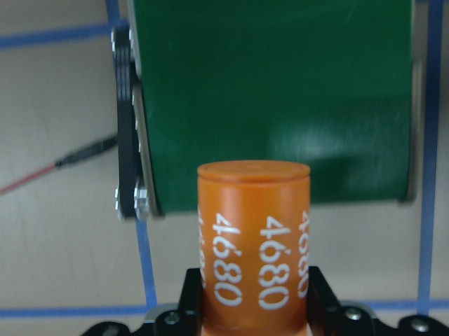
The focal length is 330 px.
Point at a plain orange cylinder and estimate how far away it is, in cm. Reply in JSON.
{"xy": [255, 201], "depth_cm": 11.3}
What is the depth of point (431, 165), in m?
0.258
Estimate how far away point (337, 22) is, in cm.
17.8
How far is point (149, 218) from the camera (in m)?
0.286
